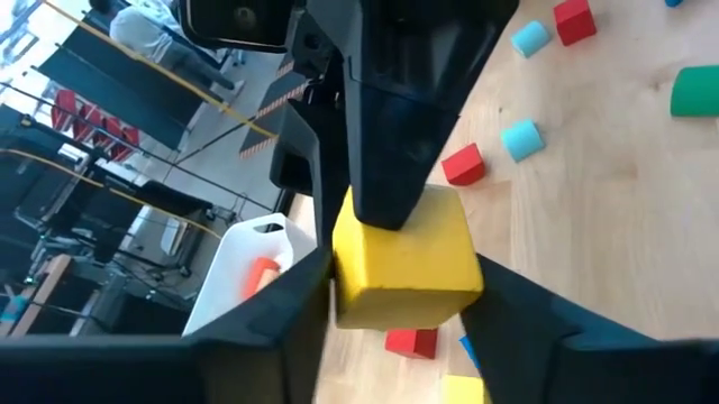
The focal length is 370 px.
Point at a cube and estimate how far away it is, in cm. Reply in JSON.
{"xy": [410, 342], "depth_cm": 28.5}
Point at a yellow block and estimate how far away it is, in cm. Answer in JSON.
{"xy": [408, 284], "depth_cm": 8.1}
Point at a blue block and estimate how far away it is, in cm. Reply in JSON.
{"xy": [530, 38], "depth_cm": 38.5}
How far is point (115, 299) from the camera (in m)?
2.09
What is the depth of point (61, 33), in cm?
368.2
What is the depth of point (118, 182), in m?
2.71
